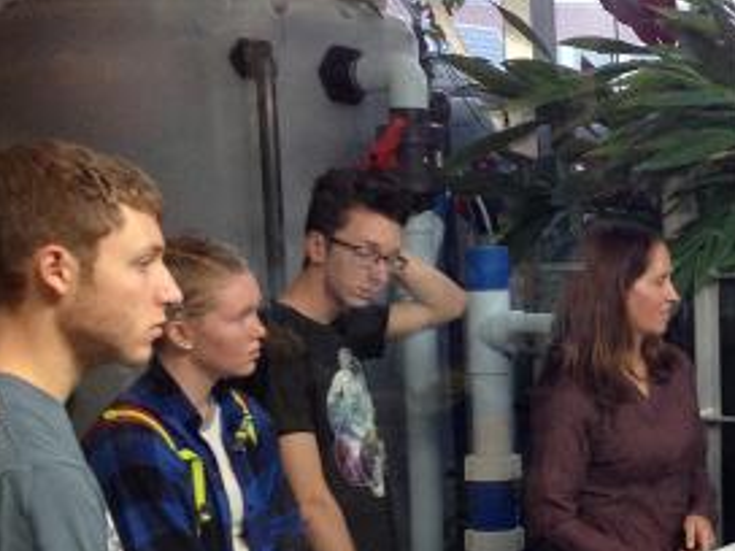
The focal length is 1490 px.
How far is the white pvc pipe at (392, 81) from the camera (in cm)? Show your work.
Opposite edges: (355, 80), (428, 80)
Actual size ≈ 14.2 cm
Apparent size = 428 - 355 = 73 px
Depth = focal length * actual size / apparent size = 1490 * 14.2 / 73 = 289.8 cm
